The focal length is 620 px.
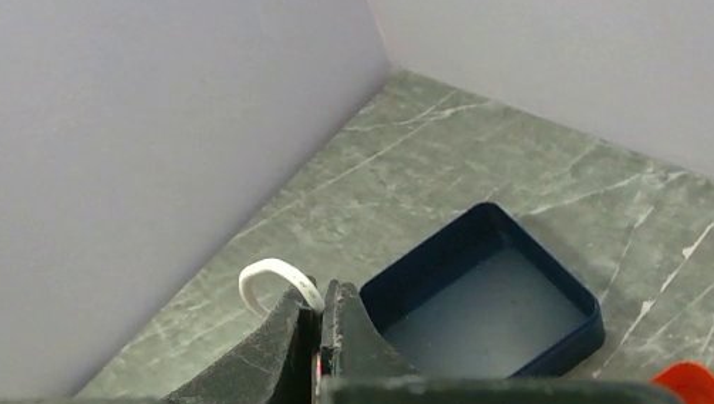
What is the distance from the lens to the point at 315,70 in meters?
0.892

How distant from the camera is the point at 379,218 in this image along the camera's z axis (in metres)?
0.795

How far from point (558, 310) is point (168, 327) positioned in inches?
19.72

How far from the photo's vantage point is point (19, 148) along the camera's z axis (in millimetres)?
670

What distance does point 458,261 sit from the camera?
0.696m

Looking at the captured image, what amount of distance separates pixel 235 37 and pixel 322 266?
1.024 feet

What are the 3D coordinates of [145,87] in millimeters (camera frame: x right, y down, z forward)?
(-253, -137, 738)

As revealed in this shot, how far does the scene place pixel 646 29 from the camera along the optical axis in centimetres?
58.1

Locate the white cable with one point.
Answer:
[246, 283]

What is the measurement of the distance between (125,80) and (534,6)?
18.43 inches

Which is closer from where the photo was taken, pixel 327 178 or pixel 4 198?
pixel 4 198

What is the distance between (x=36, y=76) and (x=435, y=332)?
1.662 ft

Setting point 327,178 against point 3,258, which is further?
point 327,178

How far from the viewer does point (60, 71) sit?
66.9 cm

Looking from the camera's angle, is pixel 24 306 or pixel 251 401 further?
pixel 24 306

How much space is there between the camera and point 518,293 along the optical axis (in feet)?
2.127

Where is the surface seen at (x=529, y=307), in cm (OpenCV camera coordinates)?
(17.8, 10.9, 63.4)

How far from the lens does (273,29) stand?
0.824 meters
